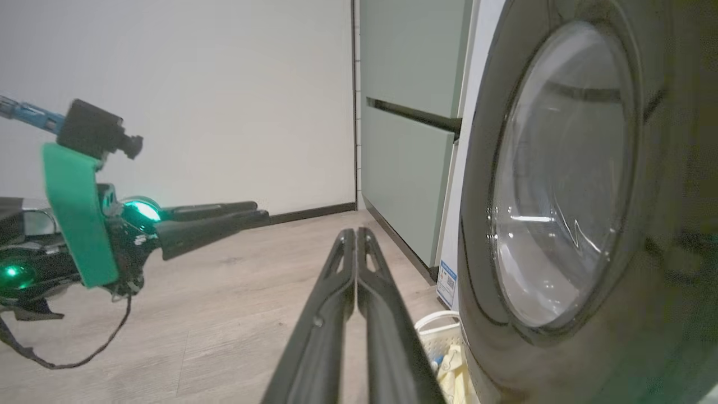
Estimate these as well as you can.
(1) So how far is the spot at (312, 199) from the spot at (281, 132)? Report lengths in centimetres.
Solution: 32.1
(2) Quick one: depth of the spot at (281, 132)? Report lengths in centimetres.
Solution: 98.2
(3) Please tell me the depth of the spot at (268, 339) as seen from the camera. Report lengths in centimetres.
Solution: 70.3
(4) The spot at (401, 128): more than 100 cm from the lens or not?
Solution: no
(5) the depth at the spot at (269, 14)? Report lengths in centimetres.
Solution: 85.8
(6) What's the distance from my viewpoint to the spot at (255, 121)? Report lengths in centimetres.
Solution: 94.4
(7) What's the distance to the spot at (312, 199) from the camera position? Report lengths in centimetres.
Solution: 118.2
